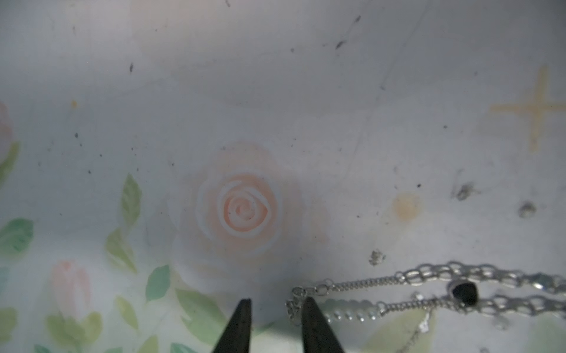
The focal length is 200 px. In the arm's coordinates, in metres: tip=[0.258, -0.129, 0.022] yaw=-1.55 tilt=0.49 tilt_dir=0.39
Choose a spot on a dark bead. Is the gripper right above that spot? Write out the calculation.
Dark bead: at (464, 293)
Going straight down, the gripper lands at: (280, 288)
Error right in the picture ≈ 0.084 m
Error up in the picture ≈ 0.006 m (as if seen from straight overhead; perspective puts the point's pixel below the landing spot)
Picture right, in the arm's axes = (cos(yaw), sin(yaw)) = (cos(-1.55), sin(-1.55)) = (0.021, -1.000)
Picture up, in the arm's axes = (-sin(yaw), cos(yaw)) = (1.000, 0.021)
Move = error right × picture right + error up × picture up = 0.084 × (0.021, -1.000) + 0.006 × (1.000, 0.021) = (0.008, -0.084) m
New position = tip + move = (0.258, -0.129) + (0.008, -0.084) = (0.266, -0.213) m
Length of the move = √(0.008² + (-0.084)²) = 0.084 m
Lined up (within 0.02 m)? 0.084 ≥ 0.02, so no
